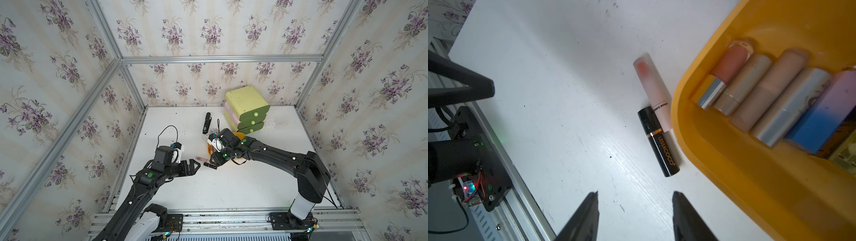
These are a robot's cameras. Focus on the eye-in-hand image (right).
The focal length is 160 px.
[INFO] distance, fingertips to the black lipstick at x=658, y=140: 0.095m
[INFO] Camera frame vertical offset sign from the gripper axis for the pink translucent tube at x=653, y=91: up
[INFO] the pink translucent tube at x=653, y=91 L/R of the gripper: right
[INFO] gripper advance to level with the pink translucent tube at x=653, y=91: 0.118m
